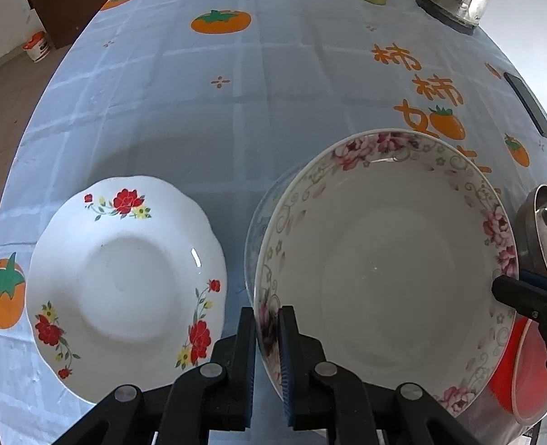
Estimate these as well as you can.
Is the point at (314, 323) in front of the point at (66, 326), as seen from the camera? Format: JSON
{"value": true}
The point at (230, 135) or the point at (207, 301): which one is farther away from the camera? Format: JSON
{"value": "point at (230, 135)"}
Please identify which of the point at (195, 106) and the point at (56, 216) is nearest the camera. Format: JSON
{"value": "point at (56, 216)"}
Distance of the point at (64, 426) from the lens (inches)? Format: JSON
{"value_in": 5.7}
